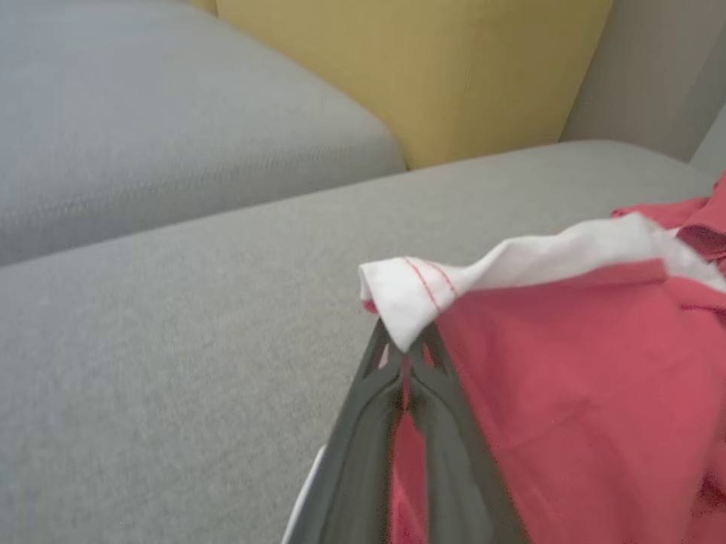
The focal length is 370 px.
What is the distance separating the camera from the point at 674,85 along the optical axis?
52.1 cm

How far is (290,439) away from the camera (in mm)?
157

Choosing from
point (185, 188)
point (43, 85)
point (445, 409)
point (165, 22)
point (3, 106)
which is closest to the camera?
point (445, 409)

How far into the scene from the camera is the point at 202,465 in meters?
0.149

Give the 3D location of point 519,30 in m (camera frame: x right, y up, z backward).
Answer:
(0.206, 0.321, -0.472)

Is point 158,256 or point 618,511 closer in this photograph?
point 618,511

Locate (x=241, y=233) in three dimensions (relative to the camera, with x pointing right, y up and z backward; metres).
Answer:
(-0.088, 0.028, -0.284)

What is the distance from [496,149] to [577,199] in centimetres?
27.5

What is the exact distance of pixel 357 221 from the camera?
29.7 centimetres

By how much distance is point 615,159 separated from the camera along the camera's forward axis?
0.470 meters

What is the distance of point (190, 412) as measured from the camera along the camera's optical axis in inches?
6.56

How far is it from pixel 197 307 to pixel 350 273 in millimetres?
91

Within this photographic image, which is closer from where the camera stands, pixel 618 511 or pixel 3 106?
pixel 618 511

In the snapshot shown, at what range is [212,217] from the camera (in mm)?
305

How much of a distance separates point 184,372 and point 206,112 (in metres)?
0.422

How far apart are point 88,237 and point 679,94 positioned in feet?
2.668

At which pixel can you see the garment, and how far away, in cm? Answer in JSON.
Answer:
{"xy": [600, 363], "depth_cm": 10.5}

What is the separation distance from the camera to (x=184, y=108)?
502 millimetres
